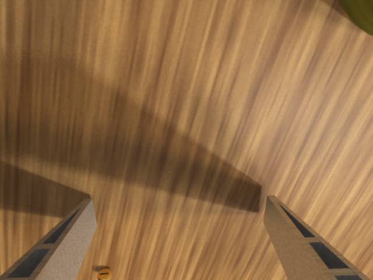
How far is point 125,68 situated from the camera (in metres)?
0.07

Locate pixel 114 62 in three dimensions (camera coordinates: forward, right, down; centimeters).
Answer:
(6.9, -2.2, -2.4)

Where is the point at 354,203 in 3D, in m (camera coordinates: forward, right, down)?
(0.096, 0.071, 0.027)

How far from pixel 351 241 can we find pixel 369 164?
0.04 m

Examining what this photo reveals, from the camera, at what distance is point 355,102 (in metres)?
0.08

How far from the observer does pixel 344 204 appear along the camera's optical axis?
3.79 inches

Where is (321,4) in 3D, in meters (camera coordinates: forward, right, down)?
(0.068, 0.040, -0.040)

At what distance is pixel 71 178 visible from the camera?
0.08m

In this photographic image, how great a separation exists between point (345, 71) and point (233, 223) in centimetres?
7.0

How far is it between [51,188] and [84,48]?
0.169 feet

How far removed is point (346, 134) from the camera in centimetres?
8.4

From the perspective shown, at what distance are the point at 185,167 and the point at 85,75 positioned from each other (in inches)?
1.79

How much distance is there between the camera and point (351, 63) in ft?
0.24

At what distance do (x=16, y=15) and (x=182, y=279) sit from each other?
11.7 centimetres

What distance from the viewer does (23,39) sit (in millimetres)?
65

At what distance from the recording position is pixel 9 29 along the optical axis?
0.211 feet

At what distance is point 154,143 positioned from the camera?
8.0 centimetres
